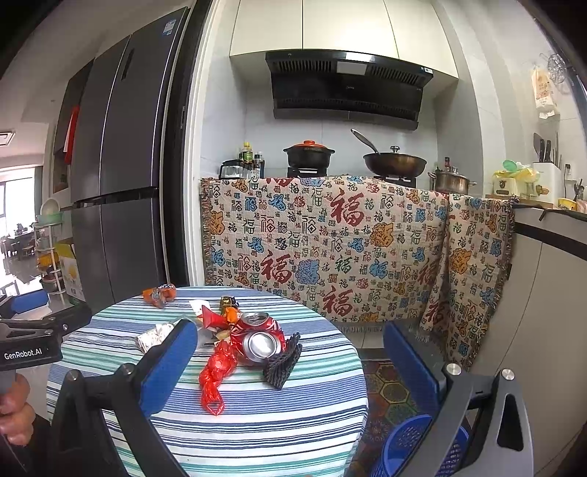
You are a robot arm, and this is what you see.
Tell me how far into the scene the point at (x=264, y=432) sits, measured from the camera. Report lengths in cm. -> 22.0 centimetres
Depth estimate for the point at (x=250, y=89), please. Report lengths in cm. -> 115.0 centimetres
What's the distance from my viewpoint to the point at (x=270, y=162) (cm)? -> 125.4 centimetres
What's the length of the vector from the point at (x=452, y=320) to the point at (x=203, y=184) (cm)? -> 100.7 centimetres
